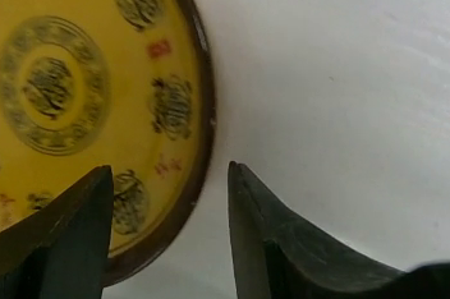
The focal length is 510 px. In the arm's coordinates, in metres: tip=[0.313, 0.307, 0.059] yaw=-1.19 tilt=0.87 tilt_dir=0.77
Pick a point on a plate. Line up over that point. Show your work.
Plate: at (50, 59)
Going straight down, the gripper lands at: (201, 161)
Offset right in the picture ≈ -0.065 m
Offset up in the picture ≈ 0.035 m
Picture right, in the arm's axes = (cos(yaw), sin(yaw)) = (cos(-1.19), sin(-1.19)) = (0.372, -0.928)
Picture up, in the arm's axes = (-sin(yaw), cos(yaw)) = (0.928, 0.372)
Move = offset right × picture right + offset up × picture up = -0.065 × (0.372, -0.928) + 0.035 × (0.928, 0.372) = (0.008, 0.073) m
Goal = tip + move = (0.313, 0.307) + (0.008, 0.073) = (0.321, 0.380) m
Distance to move = √(0.008² + 0.073²) = 0.073 m
Lined up before the move (within 0.02 m)? 0.073 ≥ 0.02, so no
